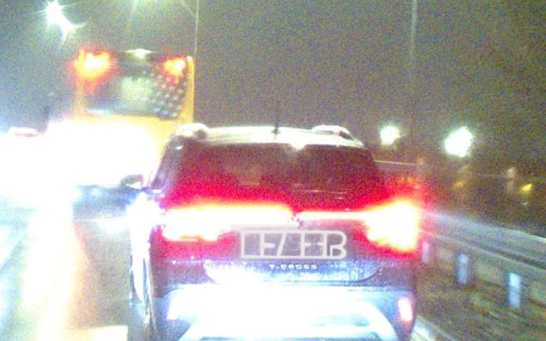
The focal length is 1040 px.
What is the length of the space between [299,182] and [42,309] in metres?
3.64

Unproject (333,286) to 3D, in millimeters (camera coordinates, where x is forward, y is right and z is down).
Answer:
(5822, 336, 616)

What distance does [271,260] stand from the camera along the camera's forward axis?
18.8 feet

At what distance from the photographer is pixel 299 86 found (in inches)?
231

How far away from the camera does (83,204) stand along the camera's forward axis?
20704 mm

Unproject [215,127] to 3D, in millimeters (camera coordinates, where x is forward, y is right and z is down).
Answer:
(6000, -330, -239)

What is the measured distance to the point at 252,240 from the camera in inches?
227

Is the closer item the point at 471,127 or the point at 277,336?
the point at 277,336

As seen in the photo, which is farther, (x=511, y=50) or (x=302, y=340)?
(x=511, y=50)

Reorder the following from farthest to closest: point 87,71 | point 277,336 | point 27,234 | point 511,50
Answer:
point 511,50
point 87,71
point 27,234
point 277,336

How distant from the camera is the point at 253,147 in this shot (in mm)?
5969

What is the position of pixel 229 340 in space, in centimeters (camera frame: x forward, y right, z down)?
(569, -24, 89)

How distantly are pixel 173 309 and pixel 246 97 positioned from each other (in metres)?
1.20

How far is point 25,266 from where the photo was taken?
36.9 feet

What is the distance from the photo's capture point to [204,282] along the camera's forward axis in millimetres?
5741

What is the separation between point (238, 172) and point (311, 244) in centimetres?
56

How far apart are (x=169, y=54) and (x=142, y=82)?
0.79 m

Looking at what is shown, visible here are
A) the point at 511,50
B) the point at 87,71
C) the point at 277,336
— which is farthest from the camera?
the point at 511,50

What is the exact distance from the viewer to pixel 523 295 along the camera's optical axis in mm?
8523

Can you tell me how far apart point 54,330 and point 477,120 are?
1741 centimetres

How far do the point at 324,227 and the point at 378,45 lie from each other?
103 cm

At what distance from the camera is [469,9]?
24.5 m
